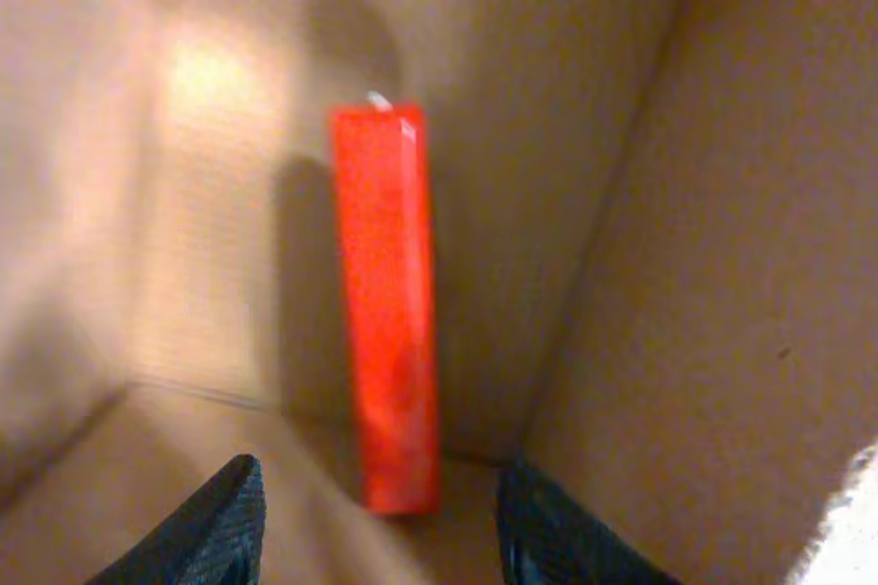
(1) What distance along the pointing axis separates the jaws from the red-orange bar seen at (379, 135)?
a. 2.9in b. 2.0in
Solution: b. 2.0in
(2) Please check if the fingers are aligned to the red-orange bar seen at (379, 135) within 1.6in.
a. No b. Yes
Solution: a. No
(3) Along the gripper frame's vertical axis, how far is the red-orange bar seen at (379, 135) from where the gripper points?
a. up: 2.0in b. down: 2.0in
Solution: a. up: 2.0in
